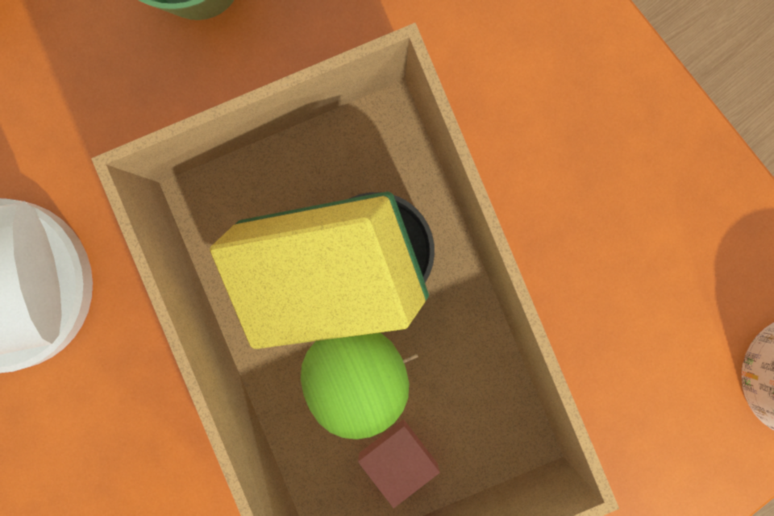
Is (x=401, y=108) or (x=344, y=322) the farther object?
(x=401, y=108)

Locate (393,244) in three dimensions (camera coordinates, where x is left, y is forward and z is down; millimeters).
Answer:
(-4, 741, -8)

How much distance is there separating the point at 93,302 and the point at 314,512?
21.4 centimetres

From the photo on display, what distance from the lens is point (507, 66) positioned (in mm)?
884

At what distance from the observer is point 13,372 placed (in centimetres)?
88.4

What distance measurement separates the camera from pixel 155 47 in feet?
2.900

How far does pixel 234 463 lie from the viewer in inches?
28.42

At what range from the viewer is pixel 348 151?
881 millimetres

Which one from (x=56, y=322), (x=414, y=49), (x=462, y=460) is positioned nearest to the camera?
(x=414, y=49)

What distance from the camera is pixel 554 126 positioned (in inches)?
34.80

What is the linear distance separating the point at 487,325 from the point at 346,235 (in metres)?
0.189

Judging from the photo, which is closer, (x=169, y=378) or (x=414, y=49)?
(x=414, y=49)

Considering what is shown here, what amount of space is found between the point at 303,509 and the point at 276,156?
24.9cm

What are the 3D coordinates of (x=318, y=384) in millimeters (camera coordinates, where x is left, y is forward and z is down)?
(41, 758, 76)

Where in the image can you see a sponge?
(321, 272)

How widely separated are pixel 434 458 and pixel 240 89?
0.961 ft

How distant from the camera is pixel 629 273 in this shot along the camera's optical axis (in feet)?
2.899

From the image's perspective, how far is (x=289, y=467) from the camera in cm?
88.1
